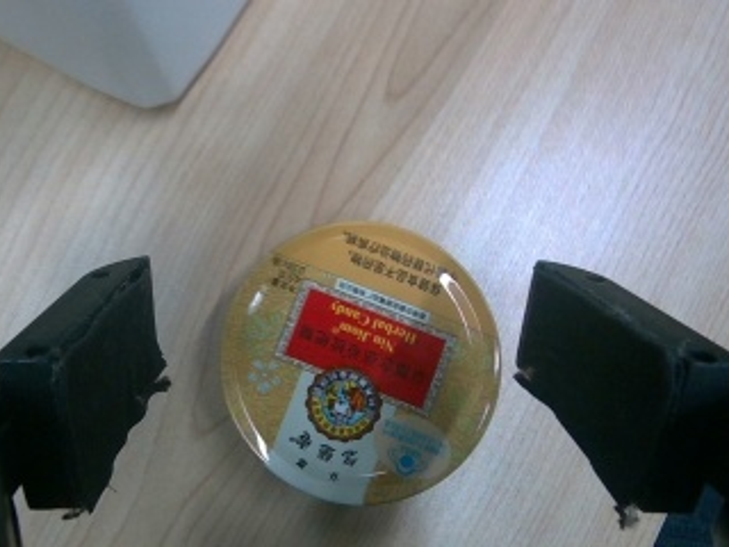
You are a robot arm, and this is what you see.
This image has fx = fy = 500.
1. What's the minimum gripper opening that fits around the round herbal candy tin, in centimetres?
6.7 cm
2. Tell me the distance from the viewpoint to the round herbal candy tin. Give it in centimetres.
12.1 cm
